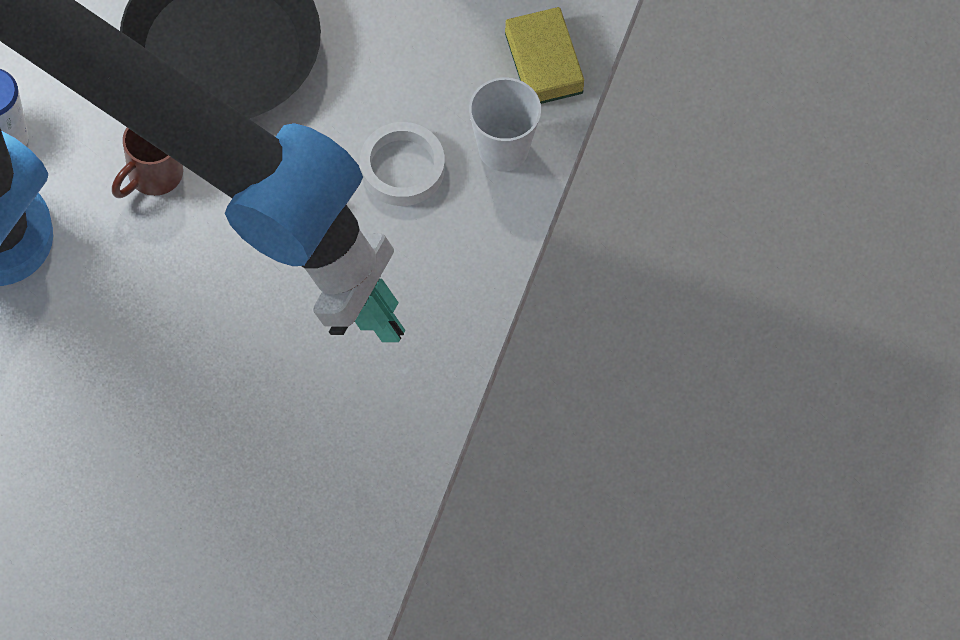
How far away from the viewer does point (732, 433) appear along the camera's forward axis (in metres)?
5.02

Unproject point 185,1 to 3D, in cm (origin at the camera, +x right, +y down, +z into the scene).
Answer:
(-35.6, -38.5, 434.1)

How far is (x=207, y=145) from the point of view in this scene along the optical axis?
361.8cm

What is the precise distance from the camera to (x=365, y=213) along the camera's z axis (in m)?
4.23

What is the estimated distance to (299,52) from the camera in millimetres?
4312

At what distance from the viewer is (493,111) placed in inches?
166.88

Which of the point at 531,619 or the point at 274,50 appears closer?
the point at 274,50

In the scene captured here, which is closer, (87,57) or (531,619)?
(87,57)

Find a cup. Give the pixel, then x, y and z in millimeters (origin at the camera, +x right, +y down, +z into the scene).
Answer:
[504, 121], at (29, -236, 4260)

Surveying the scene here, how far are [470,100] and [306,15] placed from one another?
0.850 ft

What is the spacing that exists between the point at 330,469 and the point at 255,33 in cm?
57.6

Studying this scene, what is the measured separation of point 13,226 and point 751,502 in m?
1.31

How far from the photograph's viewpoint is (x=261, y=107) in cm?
428.0

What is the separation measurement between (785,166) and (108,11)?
124.6cm

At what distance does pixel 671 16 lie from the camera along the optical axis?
208.69 inches

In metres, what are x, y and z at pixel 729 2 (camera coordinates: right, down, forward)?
(0.369, -0.470, 5.312)

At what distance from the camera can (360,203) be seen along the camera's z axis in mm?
4232

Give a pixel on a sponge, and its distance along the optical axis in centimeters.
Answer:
(545, 54), 428.2 centimeters
